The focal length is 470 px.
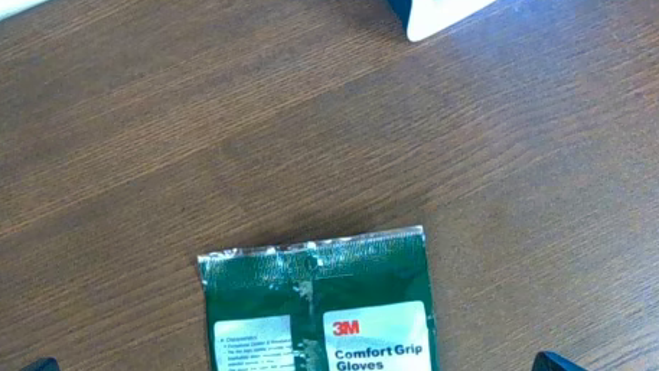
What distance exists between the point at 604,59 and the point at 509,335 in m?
0.207

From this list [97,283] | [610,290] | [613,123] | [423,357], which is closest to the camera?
[423,357]

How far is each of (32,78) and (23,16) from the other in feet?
0.159

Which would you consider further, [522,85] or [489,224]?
[522,85]

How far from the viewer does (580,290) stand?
314 millimetres

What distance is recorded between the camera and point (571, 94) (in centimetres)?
34.3

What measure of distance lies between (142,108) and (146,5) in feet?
0.257

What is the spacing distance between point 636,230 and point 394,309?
181mm

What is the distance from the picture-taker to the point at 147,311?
294 millimetres

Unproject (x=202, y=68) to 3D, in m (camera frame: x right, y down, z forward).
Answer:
(-0.090, -0.082, 0.330)

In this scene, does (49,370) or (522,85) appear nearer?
(49,370)

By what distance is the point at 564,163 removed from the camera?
1.089ft

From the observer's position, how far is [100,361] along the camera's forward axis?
0.285 metres

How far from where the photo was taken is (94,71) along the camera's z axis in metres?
0.325

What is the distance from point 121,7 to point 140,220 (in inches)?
6.13

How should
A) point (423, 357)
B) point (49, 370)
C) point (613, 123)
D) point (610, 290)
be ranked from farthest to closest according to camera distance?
point (613, 123) > point (610, 290) > point (423, 357) > point (49, 370)

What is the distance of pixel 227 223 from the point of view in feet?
1.013

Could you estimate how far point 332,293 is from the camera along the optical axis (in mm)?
281

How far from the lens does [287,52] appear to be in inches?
13.24

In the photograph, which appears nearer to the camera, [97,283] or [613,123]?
[97,283]

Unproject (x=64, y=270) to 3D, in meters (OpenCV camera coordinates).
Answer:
(-0.176, 0.056, 0.295)

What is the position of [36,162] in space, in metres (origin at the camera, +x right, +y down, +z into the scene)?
(-0.201, -0.016, 0.309)

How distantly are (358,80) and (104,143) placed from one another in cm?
18.1
